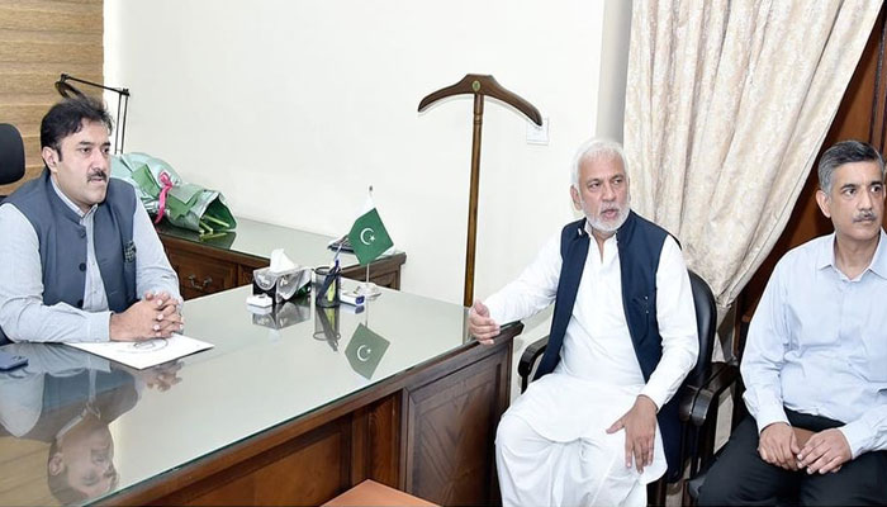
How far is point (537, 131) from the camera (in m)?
3.287
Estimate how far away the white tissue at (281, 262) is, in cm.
284.4
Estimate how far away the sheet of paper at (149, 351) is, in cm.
232.2
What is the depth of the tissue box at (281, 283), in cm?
282.2
